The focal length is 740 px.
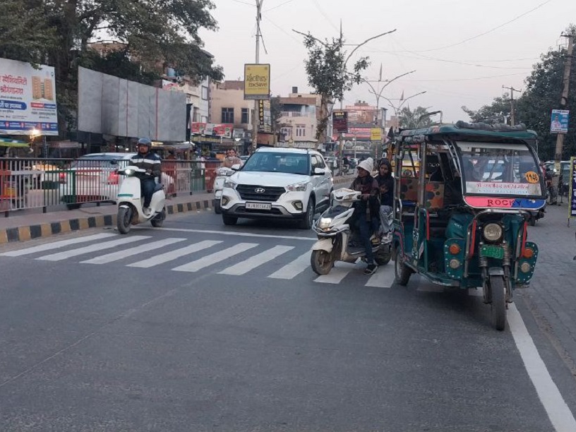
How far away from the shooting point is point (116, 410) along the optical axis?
14.4 ft

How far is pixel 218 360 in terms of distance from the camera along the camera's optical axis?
18.2 feet

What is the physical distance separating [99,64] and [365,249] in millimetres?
30999

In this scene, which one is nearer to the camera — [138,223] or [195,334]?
[195,334]

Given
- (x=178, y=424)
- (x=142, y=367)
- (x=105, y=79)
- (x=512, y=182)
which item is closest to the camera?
(x=178, y=424)

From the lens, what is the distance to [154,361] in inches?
215

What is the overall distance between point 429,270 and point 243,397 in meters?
3.95

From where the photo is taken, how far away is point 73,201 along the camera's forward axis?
16.9 m

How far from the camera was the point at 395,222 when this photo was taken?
9512mm

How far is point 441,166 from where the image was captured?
880cm

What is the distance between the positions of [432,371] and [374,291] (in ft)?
11.5

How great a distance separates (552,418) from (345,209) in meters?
5.86

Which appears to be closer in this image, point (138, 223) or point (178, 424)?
point (178, 424)

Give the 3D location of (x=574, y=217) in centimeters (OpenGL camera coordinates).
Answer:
(801, -5, -2027)

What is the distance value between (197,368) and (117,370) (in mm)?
544

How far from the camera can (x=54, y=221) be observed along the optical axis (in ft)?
46.5

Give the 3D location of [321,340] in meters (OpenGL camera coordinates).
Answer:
(0.29, -1.06, -6.29)

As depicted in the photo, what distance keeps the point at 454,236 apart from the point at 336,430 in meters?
3.83

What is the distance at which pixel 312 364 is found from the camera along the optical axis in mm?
5530

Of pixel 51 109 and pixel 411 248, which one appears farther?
pixel 51 109

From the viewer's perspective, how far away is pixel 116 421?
423 cm

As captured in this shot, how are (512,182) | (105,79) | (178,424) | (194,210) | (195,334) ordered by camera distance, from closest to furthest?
(178,424), (195,334), (512,182), (194,210), (105,79)

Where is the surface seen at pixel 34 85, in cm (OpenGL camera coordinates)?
(-959, 496, -2876)
